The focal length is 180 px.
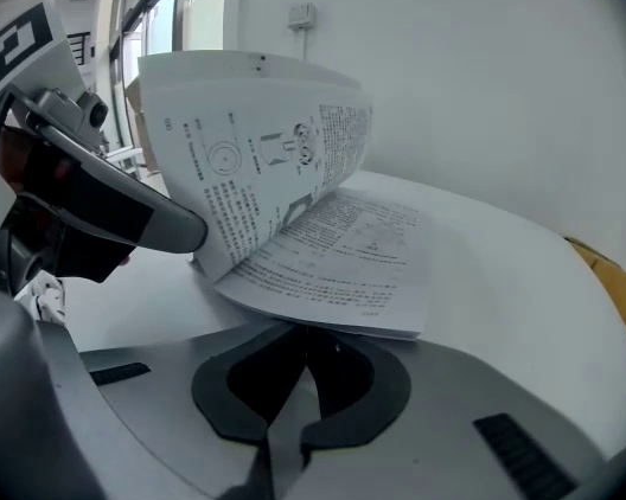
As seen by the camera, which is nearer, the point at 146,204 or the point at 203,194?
the point at 146,204

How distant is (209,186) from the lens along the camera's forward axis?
9.9 centimetres

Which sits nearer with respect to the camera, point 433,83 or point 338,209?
point 338,209

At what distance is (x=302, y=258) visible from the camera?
0.541ft

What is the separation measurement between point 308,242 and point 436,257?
0.485ft

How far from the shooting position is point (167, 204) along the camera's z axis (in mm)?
72

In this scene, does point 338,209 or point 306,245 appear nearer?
point 306,245

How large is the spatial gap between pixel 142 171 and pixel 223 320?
2.295 meters

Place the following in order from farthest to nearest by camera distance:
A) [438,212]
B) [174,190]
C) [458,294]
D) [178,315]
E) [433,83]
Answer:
[433,83], [438,212], [458,294], [178,315], [174,190]

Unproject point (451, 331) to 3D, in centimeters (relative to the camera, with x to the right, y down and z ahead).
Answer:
(10.9, 6.7, 11.9)

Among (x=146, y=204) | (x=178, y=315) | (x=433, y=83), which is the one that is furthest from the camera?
(x=433, y=83)

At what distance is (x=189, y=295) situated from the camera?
0.136 meters

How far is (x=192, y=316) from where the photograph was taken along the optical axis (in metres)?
0.122

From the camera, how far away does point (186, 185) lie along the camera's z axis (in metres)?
0.087

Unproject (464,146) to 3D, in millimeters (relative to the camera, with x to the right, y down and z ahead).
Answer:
(435, -279, 370)

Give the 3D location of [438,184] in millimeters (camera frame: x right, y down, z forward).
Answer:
(386, -191, 464)

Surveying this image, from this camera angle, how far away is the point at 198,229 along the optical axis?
0.094m

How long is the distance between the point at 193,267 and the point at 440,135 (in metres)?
0.630

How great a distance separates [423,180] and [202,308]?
61.2cm

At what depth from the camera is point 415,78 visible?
1.051ft

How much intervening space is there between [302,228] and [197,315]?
5.43 inches

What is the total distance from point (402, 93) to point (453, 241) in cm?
45.2

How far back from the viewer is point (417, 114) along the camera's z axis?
0.379 meters
